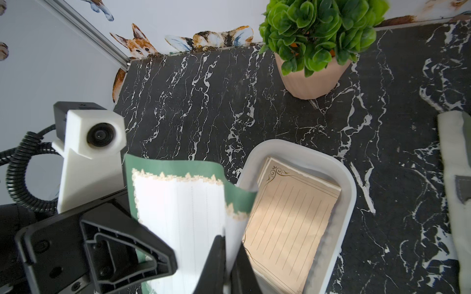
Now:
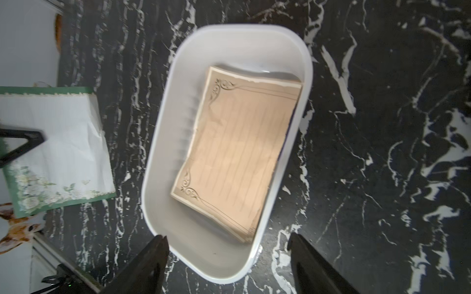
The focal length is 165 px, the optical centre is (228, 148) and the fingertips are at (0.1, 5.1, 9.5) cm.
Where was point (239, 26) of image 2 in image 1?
[301, 146]
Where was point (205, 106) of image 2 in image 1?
[263, 184]
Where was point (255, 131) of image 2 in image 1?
[304, 212]
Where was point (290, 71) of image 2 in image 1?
[331, 176]
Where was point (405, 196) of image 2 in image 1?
[413, 281]
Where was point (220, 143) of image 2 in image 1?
[273, 214]
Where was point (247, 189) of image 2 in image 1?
[295, 257]
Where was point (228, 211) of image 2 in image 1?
[277, 273]
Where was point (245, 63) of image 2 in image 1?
[297, 160]
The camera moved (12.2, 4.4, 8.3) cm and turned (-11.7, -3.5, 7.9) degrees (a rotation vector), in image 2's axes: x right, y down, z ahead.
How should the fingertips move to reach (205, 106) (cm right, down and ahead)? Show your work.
Same point in image 1: (263, 184)
Lens distortion: small
With the camera's turn undone = (263, 184) rotated by (11.7, 3.5, -7.9) degrees = (275, 144)
Parallax in x = 275 - 205 = 70 px
Pixels from centre = 275 - 228 = 47 px
Depth = (focal length * move right - pixels from centre * move ahead) / parallax = (165 * 12.2 - 47 * 8.3) / 70 = (2013 - 390.1) / 70 = 1622.9 / 70 = 23.2 cm
Right of the camera: about -3.3 cm
Down from the camera: about -5.5 cm
Offset = (right, down, depth) - fingertips = (-3.3, -5.5, 23.2) - (0.1, 5.1, 9.5) = (-3.4, -10.6, 13.7) cm
Between the fingers? no
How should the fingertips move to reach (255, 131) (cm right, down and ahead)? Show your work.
Same point in image 1: (304, 212)
Lens distortion: small
With the camera's turn undone = (304, 212) rotated by (11.7, 3.5, -7.9) degrees = (318, 166)
Parallax in x = 318 - 255 = 63 px
Pixels from centre = 318 - 228 = 90 px
Depth = (focal length * move right - pixels from centre * move ahead) / parallax = (165 * 12.2 - 90 * 8.3) / 63 = (2013 - 747) / 63 = 1266 / 63 = 20.1 cm
Right of the camera = (x - centre x) * depth / focal length = (255 - 228) * 20.1 / 165 = 3.3 cm
Down from the camera = (y - centre y) * depth / focal length = (131 - 148) * 20.1 / 165 = -2.1 cm
Offset = (right, down, depth) - fingertips = (3.3, -2.1, 20.1) - (0.1, 5.1, 9.5) = (3.2, -7.2, 10.6) cm
Between the fingers? no
